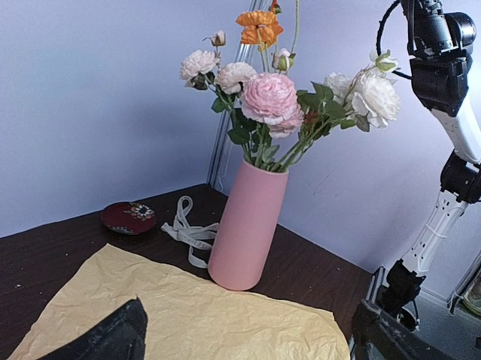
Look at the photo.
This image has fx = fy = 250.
Horizontal move in the image needed to bring the pink vase at (243,241) to the dark red round dish at (125,217): left.
The cream ribbon at (188,234) reaches the dark red round dish at (125,217) after moving, by the camera's directions, 18 cm left, 4 cm up and 1 cm back.
